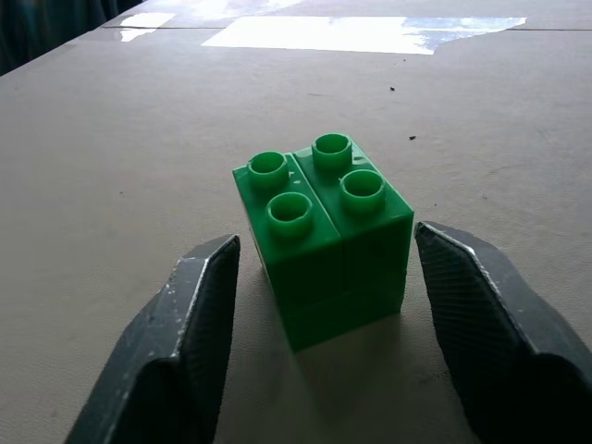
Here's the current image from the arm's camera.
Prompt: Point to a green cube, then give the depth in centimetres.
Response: (x=319, y=231), 8.4 cm

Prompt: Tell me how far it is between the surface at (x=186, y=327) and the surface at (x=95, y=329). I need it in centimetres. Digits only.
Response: 5.8

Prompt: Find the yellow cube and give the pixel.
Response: not in this picture

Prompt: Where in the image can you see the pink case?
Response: pink case not visible

